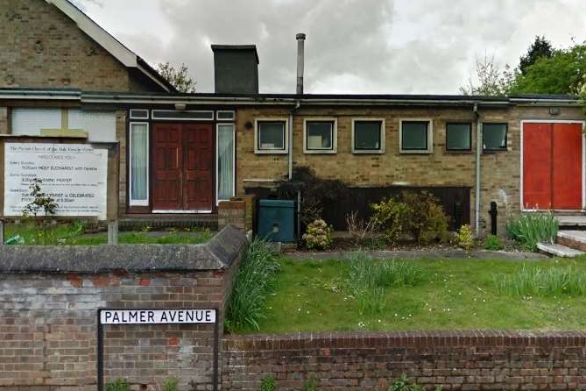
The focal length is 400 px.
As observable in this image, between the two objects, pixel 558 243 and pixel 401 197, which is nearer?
pixel 558 243

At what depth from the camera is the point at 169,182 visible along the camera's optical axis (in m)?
10.9

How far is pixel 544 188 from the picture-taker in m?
10.2

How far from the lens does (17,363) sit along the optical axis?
3866 mm

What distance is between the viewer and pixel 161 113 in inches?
420

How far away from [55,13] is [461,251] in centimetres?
1441

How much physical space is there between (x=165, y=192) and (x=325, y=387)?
818 cm

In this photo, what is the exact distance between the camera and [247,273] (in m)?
5.38

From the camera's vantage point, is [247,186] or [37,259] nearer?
[37,259]

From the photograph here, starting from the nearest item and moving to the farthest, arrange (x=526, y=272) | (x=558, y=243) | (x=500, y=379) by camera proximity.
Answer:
1. (x=500, y=379)
2. (x=526, y=272)
3. (x=558, y=243)

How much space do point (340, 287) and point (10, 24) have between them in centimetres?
1425

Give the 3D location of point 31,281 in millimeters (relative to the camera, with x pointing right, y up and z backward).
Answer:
(-2375, -779, -3805)

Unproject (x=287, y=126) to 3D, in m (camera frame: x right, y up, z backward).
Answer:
(-0.13, 1.81, -10.41)

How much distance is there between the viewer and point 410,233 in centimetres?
892

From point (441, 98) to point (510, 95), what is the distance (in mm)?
1846

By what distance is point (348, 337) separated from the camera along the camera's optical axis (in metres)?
3.78

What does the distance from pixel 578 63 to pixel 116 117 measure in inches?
781

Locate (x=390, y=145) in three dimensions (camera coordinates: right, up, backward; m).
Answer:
(2.56, 1.31, -10.32)

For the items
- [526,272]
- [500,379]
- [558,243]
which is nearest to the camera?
[500,379]

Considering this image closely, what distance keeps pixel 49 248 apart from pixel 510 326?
4.66 m

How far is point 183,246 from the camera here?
12.8 feet

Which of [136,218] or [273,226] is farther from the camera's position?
[136,218]

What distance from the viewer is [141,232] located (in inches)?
370
